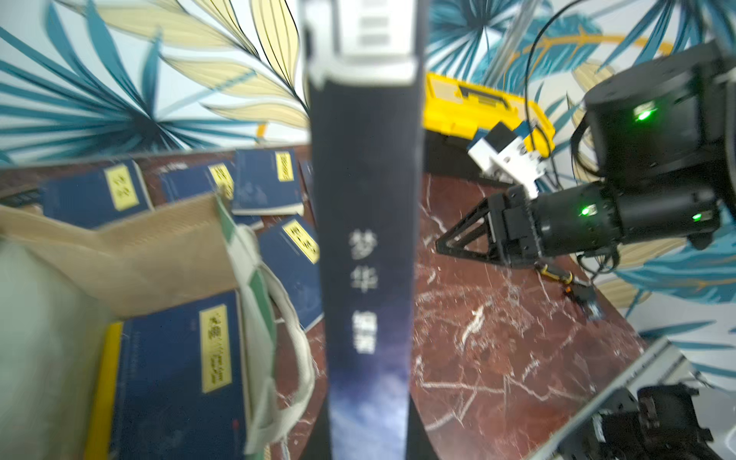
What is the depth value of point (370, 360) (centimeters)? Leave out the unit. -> 4.4
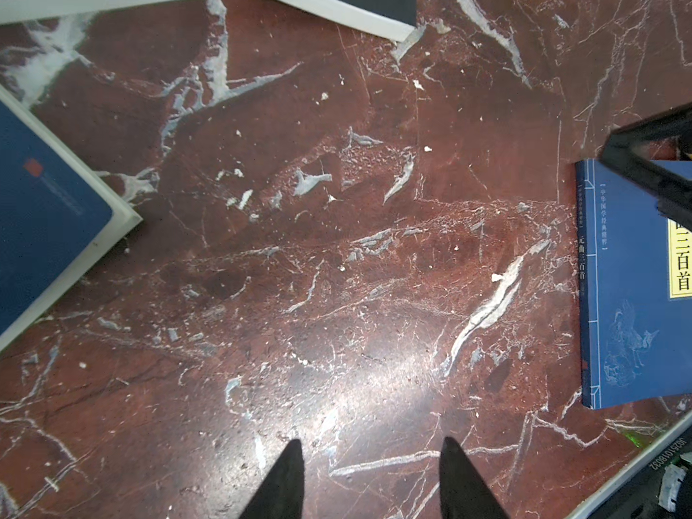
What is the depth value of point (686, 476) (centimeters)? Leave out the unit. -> 24.9
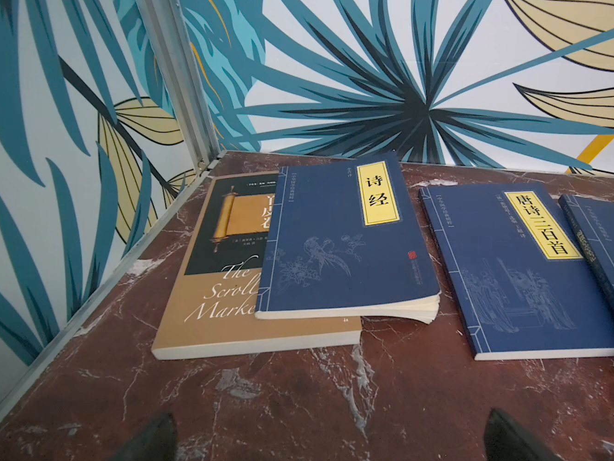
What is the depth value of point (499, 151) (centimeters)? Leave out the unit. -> 38.8
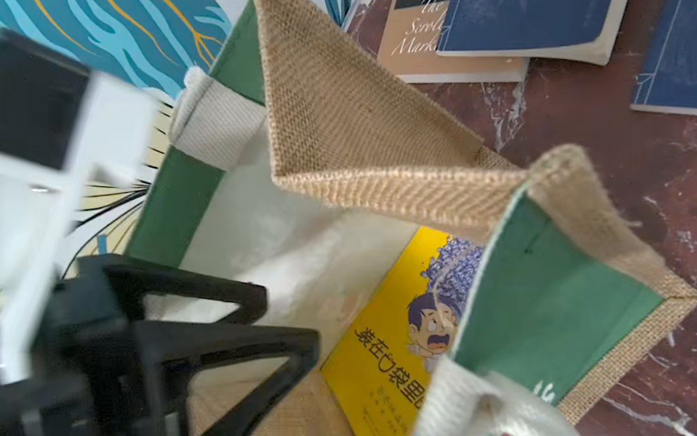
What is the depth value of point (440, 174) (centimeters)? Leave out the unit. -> 11.3
